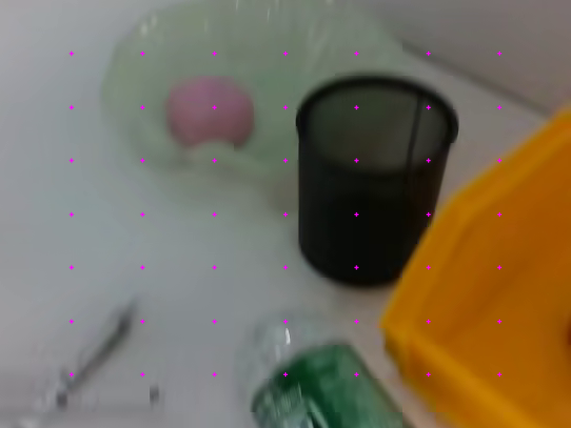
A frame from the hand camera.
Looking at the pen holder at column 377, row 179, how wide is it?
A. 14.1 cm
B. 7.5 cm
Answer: B
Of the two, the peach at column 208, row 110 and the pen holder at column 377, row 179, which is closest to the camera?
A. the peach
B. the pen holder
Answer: B
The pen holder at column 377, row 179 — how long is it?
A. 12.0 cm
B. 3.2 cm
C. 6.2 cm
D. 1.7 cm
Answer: A
